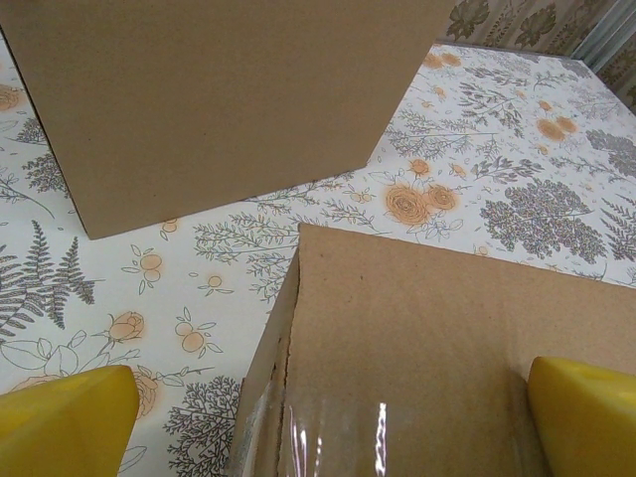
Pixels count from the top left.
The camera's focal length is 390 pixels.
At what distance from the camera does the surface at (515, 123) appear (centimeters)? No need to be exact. about 48 cm
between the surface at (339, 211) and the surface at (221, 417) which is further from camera the surface at (339, 211)
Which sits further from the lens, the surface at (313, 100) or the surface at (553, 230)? the surface at (553, 230)
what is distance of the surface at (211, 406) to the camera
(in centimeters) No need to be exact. about 22 cm
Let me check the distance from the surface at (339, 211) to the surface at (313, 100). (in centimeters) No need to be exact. about 10 cm
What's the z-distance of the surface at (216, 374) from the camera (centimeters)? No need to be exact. about 23 cm
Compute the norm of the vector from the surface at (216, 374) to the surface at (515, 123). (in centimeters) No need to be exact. about 45 cm
